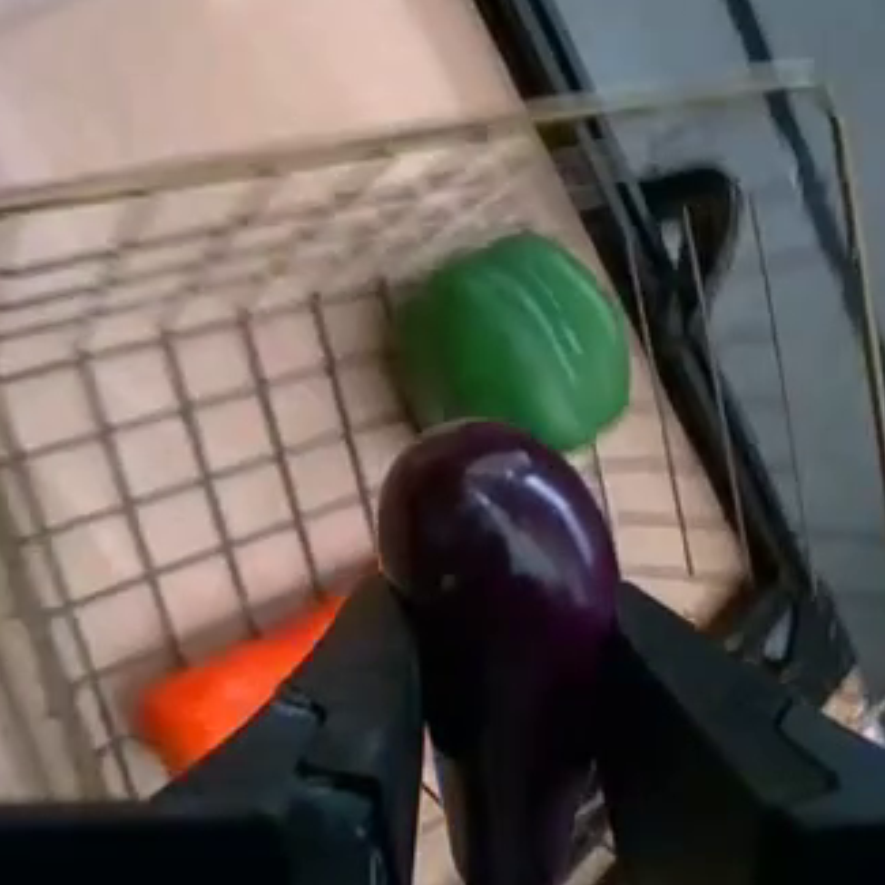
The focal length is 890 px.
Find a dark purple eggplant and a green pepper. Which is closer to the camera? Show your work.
Dark purple eggplant: at (499, 575), depth ≈ 8.8 cm
Green pepper: at (502, 333), depth ≈ 29.7 cm
Compare the depths: 8.8 < 29.7
Closer to the camera: dark purple eggplant
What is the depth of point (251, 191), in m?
0.314
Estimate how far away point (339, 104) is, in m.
0.328
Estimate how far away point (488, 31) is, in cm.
35.8
